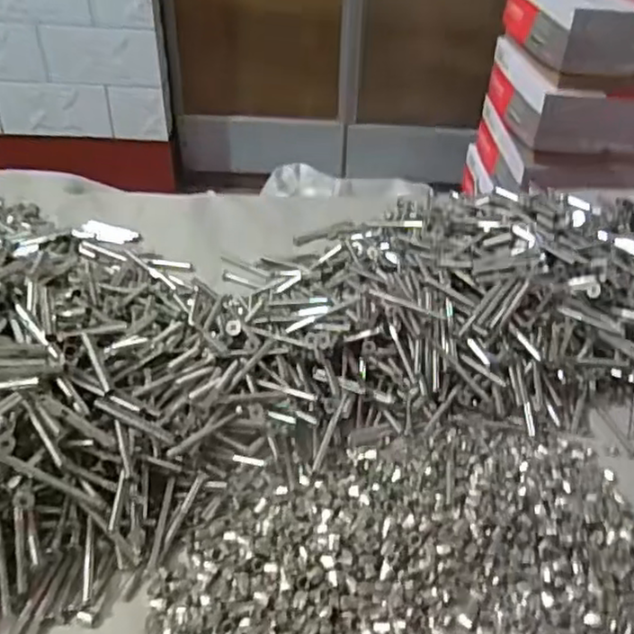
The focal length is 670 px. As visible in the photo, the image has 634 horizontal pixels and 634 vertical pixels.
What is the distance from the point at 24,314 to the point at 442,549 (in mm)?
377

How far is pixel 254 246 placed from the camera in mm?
829

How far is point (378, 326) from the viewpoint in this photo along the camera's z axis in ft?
2.016

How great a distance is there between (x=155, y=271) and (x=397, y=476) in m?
0.382

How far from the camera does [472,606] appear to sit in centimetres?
45.3

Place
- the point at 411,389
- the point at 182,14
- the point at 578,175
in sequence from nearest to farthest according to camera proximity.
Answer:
the point at 411,389
the point at 578,175
the point at 182,14

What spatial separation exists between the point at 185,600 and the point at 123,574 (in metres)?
0.052

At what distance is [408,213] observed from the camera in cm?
77.1

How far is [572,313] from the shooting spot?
62.6 centimetres

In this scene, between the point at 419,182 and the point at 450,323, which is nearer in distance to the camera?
the point at 450,323

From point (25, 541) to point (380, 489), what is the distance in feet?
0.831

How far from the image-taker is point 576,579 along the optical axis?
18.32 inches

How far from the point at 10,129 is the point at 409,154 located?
0.958 metres

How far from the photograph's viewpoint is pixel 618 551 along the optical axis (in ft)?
1.552

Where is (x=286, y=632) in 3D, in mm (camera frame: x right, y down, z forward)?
(-19, 206, 436)

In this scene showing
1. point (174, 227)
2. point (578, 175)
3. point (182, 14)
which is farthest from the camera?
point (182, 14)

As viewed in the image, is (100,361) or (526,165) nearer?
(100,361)

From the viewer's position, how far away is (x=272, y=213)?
0.881 m

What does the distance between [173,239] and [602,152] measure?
0.865 meters

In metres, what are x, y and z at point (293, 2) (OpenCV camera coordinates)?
(-0.051, -0.740, 1.582)

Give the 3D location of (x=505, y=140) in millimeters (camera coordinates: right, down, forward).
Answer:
(396, -368, 1364)

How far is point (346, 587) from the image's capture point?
0.460 metres

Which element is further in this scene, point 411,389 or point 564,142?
point 564,142
